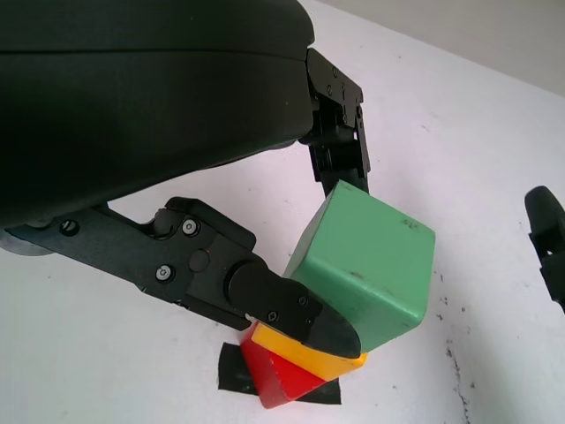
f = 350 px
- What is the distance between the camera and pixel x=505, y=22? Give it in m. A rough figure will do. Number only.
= 0.50
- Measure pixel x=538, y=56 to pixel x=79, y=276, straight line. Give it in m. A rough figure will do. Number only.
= 0.68
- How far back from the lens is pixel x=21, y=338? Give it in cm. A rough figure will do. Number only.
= 20
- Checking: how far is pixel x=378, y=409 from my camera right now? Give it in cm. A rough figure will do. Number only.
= 24
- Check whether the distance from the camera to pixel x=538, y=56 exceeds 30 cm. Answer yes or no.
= Yes.
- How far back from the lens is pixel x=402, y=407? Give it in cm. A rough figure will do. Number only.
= 24
